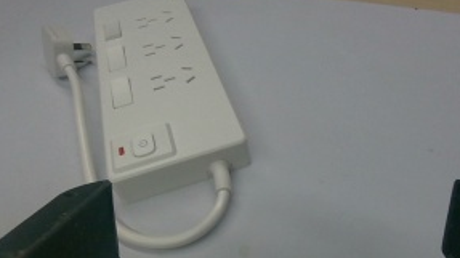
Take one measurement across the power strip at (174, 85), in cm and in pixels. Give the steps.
Real span ≈ 8.4 cm
Edges: (102, 110), (217, 72)
Span in the image = √((217 − 102)² + (110 − 72)²) = 121 px
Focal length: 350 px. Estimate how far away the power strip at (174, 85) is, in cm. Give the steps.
Depth = focal length × real span / span in the image = 350 × 8.4 / 121 = 24.3 cm
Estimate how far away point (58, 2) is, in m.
0.40
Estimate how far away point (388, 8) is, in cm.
31.8
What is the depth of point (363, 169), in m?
0.22
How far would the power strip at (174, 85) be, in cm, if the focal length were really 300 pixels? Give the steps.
Depth = focal length × real span / span in the image = 300 × 8.4 / 121 = 20.8 cm
